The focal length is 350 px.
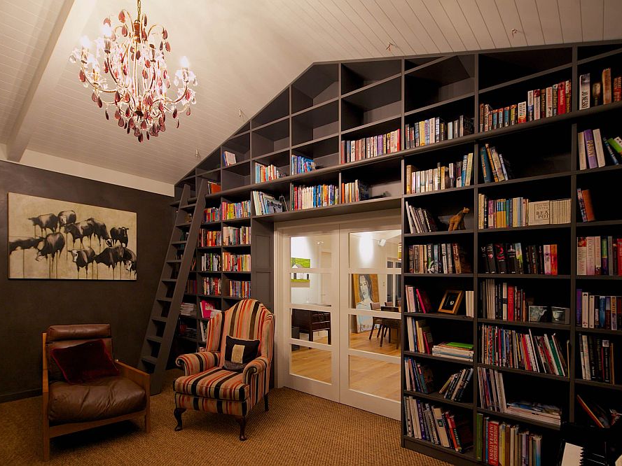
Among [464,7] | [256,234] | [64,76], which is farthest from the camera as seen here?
[256,234]

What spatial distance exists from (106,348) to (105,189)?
7.20 feet

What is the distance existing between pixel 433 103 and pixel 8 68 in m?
3.73

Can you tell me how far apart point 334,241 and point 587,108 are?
2.46 m

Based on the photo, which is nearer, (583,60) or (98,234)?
(583,60)

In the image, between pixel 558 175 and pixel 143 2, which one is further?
pixel 143 2

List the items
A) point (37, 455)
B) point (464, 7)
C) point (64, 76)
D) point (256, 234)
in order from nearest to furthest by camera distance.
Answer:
1. point (464, 7)
2. point (37, 455)
3. point (64, 76)
4. point (256, 234)

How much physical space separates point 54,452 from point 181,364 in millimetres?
1099

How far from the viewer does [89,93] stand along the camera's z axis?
11.6ft

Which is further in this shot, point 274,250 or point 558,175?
point 274,250

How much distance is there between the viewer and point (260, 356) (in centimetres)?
356

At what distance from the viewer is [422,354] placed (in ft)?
9.39

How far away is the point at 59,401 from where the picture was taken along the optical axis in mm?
2759

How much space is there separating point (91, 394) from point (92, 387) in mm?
117

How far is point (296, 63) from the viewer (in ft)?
11.8

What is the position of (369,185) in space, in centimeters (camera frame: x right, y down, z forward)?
(61, -49, 366)

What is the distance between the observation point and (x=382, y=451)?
2.81 metres

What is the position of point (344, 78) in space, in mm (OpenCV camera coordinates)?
(325, -1522, 3464)

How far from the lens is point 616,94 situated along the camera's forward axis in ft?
7.10

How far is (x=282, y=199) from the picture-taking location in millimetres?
4362

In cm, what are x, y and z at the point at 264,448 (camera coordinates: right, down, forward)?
(-38, 175, 287)

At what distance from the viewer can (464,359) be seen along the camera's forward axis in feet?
8.71

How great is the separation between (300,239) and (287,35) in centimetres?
220
